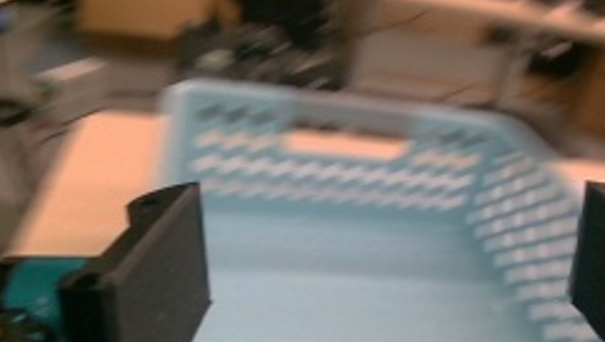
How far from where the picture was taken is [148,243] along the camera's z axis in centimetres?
8.3

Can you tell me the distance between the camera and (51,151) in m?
1.705

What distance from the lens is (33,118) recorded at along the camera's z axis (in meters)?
1.836

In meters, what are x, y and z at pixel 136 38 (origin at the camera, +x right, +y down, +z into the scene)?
(-0.696, -0.554, 2.393)

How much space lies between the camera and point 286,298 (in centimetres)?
29.9

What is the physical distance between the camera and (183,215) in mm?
94

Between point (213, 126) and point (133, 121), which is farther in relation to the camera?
point (133, 121)

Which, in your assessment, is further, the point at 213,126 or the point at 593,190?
the point at 213,126

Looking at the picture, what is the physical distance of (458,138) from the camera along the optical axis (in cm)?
36.0

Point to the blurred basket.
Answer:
[351,151]

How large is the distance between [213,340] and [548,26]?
1482 mm

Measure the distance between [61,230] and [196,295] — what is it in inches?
10.89

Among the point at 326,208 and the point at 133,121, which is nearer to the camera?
the point at 326,208

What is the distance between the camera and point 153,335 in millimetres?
81

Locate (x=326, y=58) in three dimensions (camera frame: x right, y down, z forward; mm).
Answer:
(129, -584, 2893)

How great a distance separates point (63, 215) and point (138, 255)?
30.6 cm

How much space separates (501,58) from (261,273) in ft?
6.206

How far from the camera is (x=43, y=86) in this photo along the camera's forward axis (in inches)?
69.65
